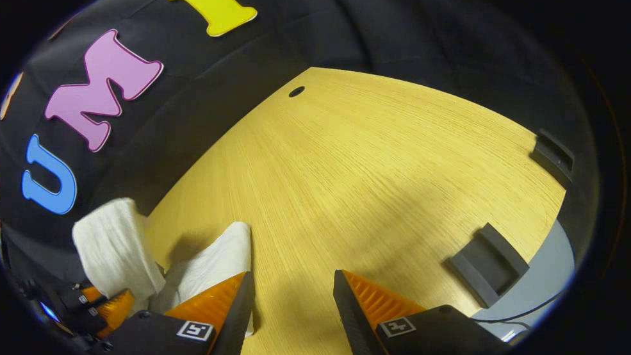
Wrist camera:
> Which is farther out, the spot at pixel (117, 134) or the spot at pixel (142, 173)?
The spot at pixel (142, 173)
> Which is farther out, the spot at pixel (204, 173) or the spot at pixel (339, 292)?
The spot at pixel (204, 173)
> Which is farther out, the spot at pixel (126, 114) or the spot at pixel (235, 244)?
The spot at pixel (126, 114)
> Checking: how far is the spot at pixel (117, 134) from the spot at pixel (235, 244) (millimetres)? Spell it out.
Five hundred sixty-six millimetres
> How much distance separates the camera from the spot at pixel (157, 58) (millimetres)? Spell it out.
Three hundred forty-six millimetres
